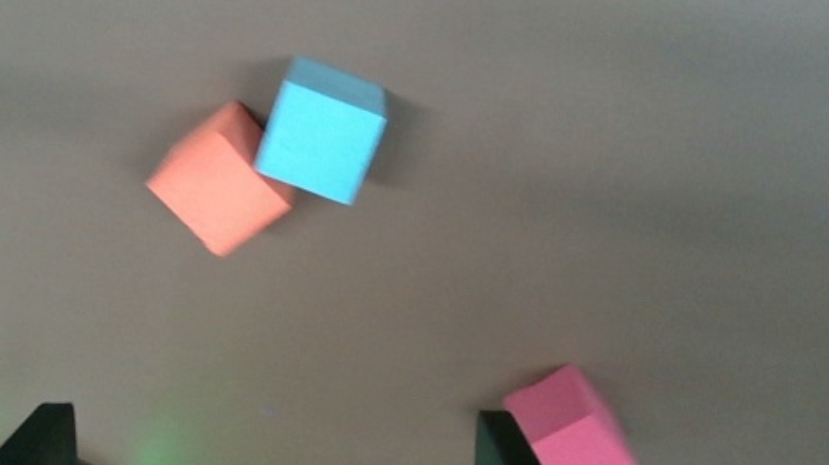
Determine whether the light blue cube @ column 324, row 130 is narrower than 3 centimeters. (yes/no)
no

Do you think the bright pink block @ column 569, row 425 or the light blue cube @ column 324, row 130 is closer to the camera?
light blue cube

